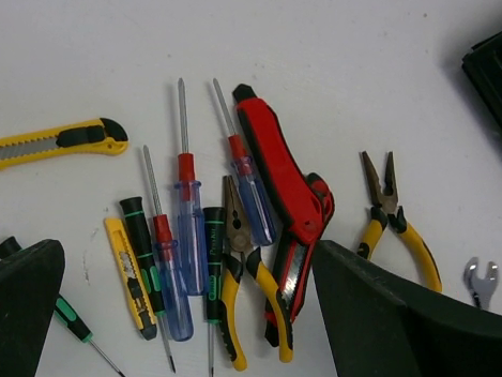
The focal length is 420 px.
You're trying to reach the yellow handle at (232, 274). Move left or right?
Right.
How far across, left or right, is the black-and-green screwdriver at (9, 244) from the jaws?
13.4 centimeters left.
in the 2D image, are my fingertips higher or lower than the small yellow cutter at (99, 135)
Lower.
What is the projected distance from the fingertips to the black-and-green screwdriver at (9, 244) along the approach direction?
8.5 centimeters.
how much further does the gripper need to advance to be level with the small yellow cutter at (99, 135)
17.2 centimeters.
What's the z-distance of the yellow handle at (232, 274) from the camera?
35.2 centimeters.
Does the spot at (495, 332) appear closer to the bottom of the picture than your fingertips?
Yes.
